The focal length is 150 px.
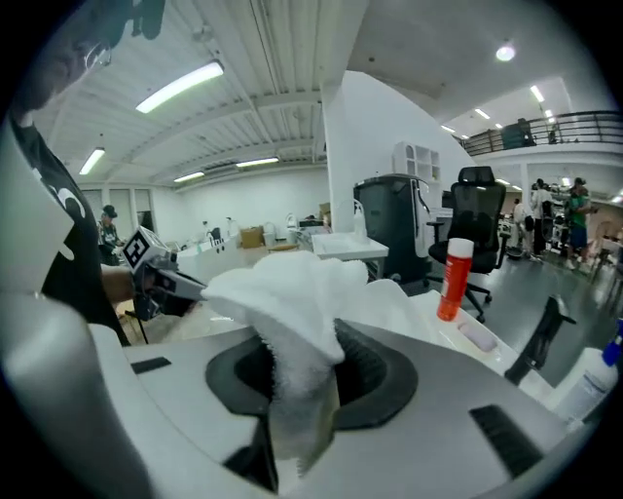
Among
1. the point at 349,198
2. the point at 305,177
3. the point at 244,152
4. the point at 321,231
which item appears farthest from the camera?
the point at 305,177

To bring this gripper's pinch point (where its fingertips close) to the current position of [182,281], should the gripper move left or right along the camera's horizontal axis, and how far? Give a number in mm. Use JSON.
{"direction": "left", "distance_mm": 210}

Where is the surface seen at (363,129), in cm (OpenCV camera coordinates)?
(84.8, -201.7, 202.4)

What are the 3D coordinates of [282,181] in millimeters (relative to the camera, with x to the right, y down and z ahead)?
(-1094, -2336, 4878)

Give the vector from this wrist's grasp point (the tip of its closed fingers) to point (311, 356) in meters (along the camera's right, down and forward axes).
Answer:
(0.006, 0.015, -0.027)

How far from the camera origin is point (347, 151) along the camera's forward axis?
1495mm

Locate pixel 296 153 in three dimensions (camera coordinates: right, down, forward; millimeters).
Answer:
(-526, -2871, 4007)

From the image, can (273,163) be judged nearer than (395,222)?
No

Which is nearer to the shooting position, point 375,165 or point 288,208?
point 375,165

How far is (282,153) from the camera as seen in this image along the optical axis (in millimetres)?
3889

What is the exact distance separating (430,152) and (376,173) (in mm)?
1403

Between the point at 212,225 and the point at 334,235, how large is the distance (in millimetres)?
5460

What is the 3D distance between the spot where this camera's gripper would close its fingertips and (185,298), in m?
0.24

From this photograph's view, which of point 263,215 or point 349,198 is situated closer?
point 349,198

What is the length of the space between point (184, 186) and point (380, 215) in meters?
6.65

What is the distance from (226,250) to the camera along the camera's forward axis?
295.0 cm

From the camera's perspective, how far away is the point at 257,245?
4.80 metres

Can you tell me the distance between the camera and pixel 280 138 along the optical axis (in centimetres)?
310.9

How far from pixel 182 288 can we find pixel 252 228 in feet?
16.62

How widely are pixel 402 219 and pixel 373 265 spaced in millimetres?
555

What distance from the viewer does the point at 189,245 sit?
4.67 metres

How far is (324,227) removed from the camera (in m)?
1.98

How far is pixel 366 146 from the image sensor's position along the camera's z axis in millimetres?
2110

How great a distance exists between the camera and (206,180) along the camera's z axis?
4.34m

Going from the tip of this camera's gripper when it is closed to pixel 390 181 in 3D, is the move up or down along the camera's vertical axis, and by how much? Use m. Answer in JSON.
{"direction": "up", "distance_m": 0.631}

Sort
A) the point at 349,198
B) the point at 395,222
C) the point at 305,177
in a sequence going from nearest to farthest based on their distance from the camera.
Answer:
the point at 395,222 < the point at 349,198 < the point at 305,177

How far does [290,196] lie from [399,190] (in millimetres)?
4413
